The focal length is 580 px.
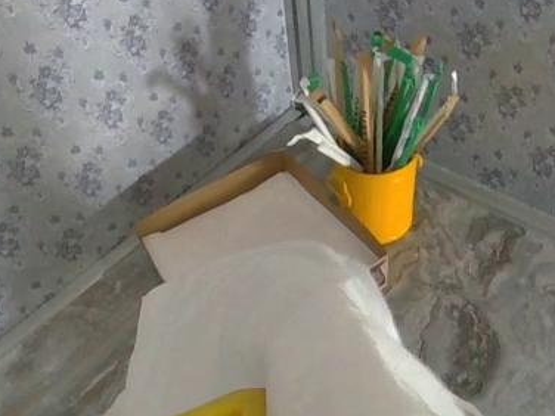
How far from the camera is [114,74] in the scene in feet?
2.099

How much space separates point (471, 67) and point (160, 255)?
43.5 centimetres

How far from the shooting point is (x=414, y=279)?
0.653m

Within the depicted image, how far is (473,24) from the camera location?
669mm

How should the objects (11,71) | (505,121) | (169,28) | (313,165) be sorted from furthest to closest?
(313,165)
(505,121)
(169,28)
(11,71)

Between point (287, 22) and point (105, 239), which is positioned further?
point (287, 22)

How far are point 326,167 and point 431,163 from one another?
161mm

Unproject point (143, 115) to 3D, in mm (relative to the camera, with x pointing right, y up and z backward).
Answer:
(-162, 112, -698)

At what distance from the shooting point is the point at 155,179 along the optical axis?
2.498ft

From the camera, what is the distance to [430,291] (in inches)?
25.20

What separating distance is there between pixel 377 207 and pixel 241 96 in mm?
287

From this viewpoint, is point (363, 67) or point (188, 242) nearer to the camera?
point (363, 67)

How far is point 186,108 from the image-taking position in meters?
0.747

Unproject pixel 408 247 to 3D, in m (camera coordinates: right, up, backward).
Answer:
(0.153, -0.046, -0.686)

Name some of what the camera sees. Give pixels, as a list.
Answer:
- white paper napkin (253, 323)

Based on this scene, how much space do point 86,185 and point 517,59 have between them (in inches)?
20.29

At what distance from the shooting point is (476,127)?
756 mm

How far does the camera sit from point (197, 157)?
31.58 inches
